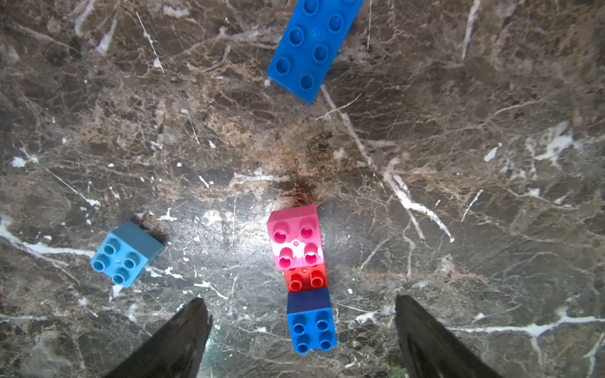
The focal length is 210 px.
L/R offset from the fingertips to the small blue brick located at <129, 248>: left 0.127m
the small blue brick located at <129, 248> offset from the gripper tips along pointing direction: 0.056m
